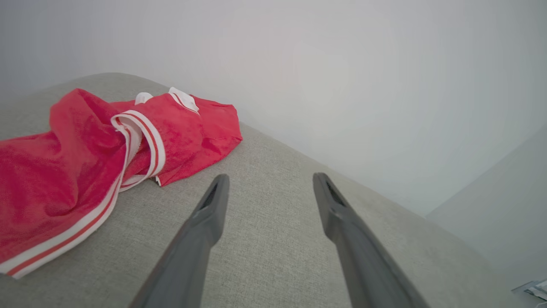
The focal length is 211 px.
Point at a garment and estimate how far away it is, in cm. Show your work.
Location: (86, 149)
Edge pixels: (63, 97), (119, 193)
Apparent span = √((119 − 63)² + (193 − 97)²) = 111 px
Actual span ≈ 9.9 cm
Depth = focal length × actual span / apparent span = 211 × 9.9 / 111 = 18.8 cm
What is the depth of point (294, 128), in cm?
60.5
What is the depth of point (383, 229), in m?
0.367
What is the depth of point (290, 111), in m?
0.582
